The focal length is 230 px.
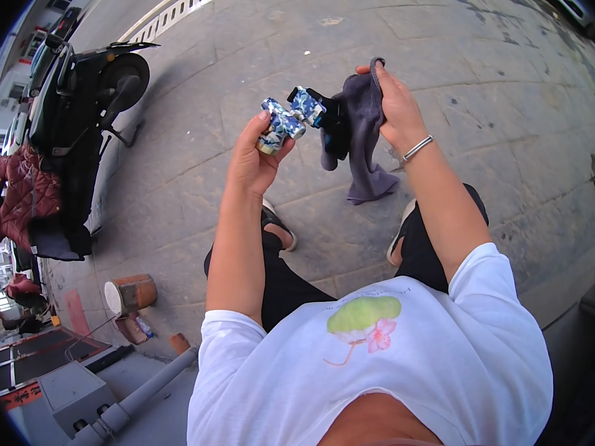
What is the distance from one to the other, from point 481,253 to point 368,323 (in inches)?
7.25

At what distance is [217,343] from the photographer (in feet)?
0.834

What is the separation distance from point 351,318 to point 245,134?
0.919 feet

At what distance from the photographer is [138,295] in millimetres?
873

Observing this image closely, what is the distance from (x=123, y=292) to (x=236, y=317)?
2.892ft

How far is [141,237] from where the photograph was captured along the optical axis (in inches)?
40.32

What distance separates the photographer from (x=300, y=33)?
83.7 centimetres

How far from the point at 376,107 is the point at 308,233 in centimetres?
57.9

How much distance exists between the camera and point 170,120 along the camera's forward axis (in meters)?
0.985

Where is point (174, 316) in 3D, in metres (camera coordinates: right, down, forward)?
(-0.645, 0.483, 1.001)

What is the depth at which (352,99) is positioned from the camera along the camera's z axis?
11.05 inches

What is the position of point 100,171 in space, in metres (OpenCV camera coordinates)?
(-1.433, -0.374, 1.175)

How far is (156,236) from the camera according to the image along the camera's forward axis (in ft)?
3.261

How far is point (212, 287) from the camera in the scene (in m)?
0.318

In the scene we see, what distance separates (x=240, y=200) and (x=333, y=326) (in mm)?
207

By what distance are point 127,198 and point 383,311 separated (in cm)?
137.9

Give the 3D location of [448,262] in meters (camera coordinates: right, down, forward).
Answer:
(0.227, 0.059, 0.289)

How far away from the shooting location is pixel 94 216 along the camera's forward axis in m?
1.160
